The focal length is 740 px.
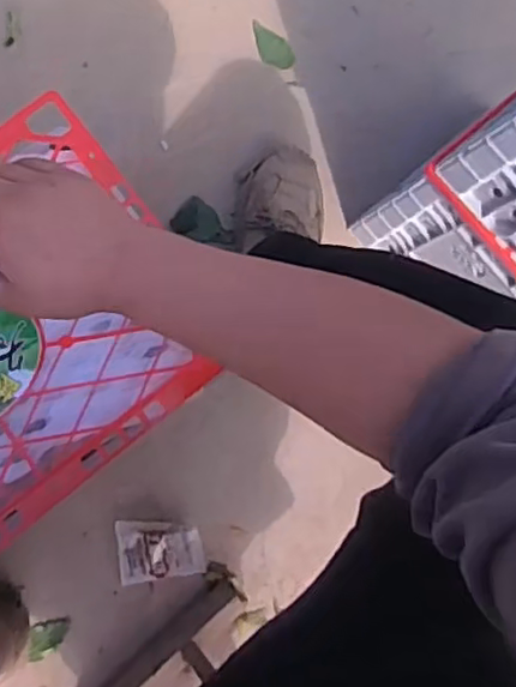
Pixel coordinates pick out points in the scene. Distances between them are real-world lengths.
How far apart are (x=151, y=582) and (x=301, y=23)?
725mm

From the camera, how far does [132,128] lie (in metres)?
0.905

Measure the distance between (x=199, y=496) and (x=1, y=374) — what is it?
15.14 inches

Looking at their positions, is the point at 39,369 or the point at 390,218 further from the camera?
the point at 390,218

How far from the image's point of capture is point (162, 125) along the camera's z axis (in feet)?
3.009

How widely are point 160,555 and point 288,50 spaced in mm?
651

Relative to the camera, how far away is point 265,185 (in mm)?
886

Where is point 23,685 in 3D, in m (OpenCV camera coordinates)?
(-0.263, 0.378, 0.804)

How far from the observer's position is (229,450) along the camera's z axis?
3.007 feet

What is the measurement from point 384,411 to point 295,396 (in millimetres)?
52

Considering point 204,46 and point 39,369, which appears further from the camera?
point 204,46

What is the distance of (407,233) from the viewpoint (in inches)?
34.75

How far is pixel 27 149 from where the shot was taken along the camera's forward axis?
0.603 metres

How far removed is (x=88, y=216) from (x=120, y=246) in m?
0.028

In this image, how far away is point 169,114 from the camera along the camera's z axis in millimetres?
920

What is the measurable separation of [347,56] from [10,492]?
71.1 cm

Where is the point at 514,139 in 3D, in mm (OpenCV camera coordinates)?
(210, -174, 655)

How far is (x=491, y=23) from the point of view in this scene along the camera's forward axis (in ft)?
3.353

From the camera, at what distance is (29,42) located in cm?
87.2

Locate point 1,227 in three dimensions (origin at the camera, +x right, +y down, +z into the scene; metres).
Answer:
(-0.163, -0.074, 0.444)
